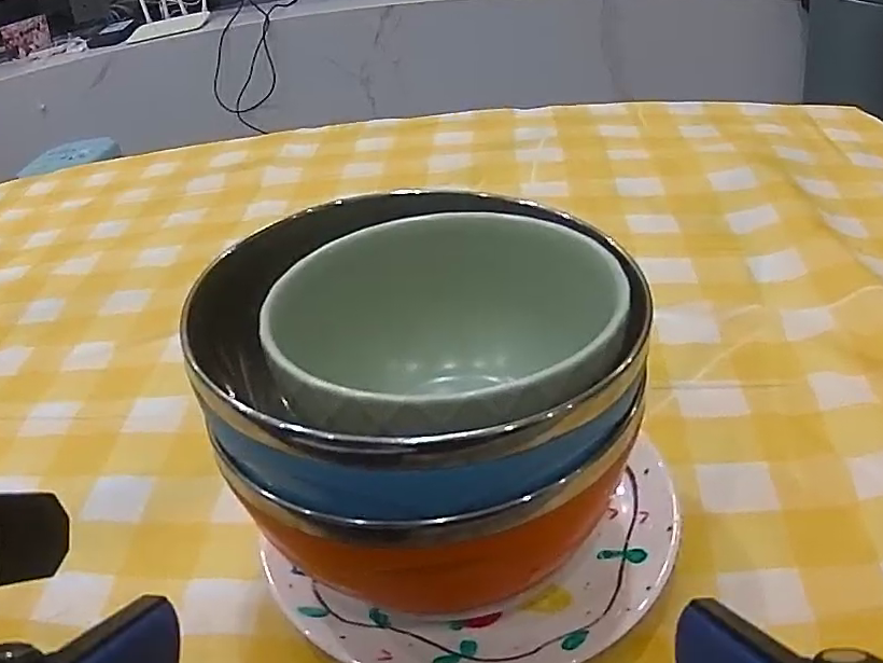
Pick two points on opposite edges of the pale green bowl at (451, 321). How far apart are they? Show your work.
Real size ≈ 9.0 cm
Opposite edges: (263, 346), (629, 297)
Size in pixels = √((629 − 263)² + (346 − 297)²) = 369 px
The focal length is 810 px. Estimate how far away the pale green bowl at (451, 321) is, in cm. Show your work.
Depth = focal length × real size / size in pixels = 810 × 9.0 / 369 = 19.8 cm
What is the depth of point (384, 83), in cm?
170.4
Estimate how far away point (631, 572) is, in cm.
24.9
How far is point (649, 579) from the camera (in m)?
0.246
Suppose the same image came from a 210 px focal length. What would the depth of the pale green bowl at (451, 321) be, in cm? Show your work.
Depth = focal length × real size / size in pixels = 210 × 9.0 / 369 = 5.1 cm
